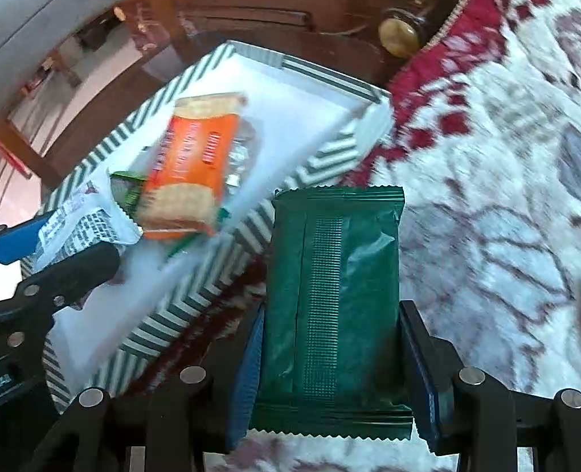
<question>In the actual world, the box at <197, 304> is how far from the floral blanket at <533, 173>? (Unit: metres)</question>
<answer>Close to 0.259 m.</answer>
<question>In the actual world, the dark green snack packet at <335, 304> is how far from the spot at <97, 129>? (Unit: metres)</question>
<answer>Close to 0.461 m.</answer>
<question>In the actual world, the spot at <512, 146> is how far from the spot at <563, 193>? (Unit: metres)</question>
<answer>Close to 0.058 m.</answer>
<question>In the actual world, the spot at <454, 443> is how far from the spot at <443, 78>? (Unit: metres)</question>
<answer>Close to 0.324 m.</answer>
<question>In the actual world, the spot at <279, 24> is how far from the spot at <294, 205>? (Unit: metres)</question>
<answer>Close to 0.727 m.</answer>
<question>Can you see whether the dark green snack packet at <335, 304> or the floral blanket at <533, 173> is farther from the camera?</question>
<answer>The floral blanket.</answer>
